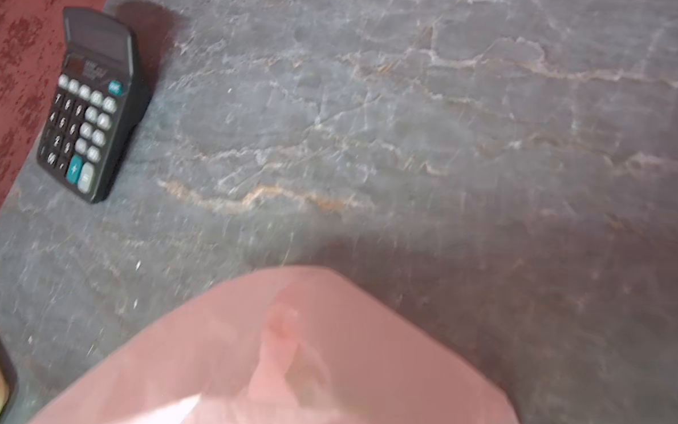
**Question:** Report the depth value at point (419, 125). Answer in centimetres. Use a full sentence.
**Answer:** In this image, the depth of point (419, 125) is roughly 24 cm.

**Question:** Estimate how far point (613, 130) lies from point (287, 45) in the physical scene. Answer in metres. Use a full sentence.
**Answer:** Point (613, 130) lies at a distance from point (287, 45) of about 0.22 m.

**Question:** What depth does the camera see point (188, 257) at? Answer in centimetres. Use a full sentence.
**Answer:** Point (188, 257) appears at a camera distance of 28 cm.

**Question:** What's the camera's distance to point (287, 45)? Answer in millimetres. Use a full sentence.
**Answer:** Point (287, 45) lies at roughly 300 mm from the camera.

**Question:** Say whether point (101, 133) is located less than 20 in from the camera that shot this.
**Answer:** yes

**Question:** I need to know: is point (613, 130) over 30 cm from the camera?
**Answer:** no

